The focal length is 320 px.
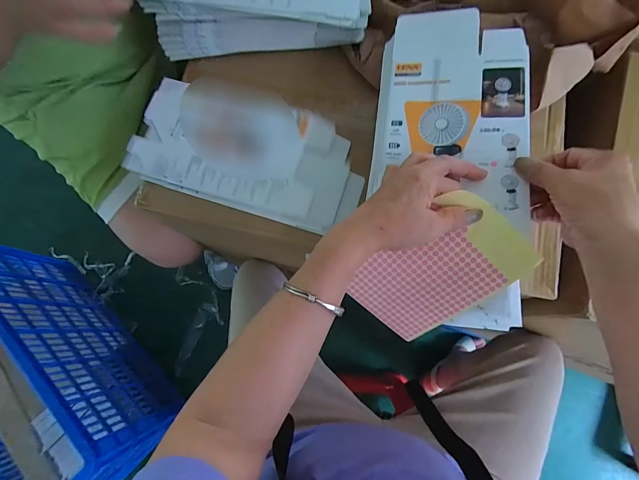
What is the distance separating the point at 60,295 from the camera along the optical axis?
0.951m

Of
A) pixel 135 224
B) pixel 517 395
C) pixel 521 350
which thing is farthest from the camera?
pixel 135 224

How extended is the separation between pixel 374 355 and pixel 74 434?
2.596 ft

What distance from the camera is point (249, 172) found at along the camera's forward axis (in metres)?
0.428

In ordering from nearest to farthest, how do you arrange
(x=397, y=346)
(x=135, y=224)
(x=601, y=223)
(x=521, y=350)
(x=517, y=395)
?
1. (x=601, y=223)
2. (x=517, y=395)
3. (x=521, y=350)
4. (x=135, y=224)
5. (x=397, y=346)

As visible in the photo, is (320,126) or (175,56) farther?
(175,56)

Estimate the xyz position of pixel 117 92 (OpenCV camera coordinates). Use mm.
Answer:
(-360, -263, 577)

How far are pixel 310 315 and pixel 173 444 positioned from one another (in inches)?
5.57

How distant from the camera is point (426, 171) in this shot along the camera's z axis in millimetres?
281

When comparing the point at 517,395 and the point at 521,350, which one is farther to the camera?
the point at 521,350

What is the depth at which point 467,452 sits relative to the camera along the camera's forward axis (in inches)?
14.13

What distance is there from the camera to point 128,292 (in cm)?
118.2

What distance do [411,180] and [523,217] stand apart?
4.76 inches

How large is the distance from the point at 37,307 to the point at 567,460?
1.499 meters

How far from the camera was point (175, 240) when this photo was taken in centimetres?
64.5

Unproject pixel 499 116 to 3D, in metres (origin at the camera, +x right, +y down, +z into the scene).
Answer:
(0.192, -0.131, 0.344)

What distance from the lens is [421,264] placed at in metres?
0.326

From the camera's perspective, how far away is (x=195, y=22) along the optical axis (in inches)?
18.02

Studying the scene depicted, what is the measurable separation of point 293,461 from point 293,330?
0.518 ft

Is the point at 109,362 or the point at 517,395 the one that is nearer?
the point at 517,395

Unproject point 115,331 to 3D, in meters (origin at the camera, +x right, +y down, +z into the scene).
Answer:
(-0.651, 0.290, 1.033)

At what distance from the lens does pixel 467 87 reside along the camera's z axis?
1.180 ft

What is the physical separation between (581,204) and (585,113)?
0.318m
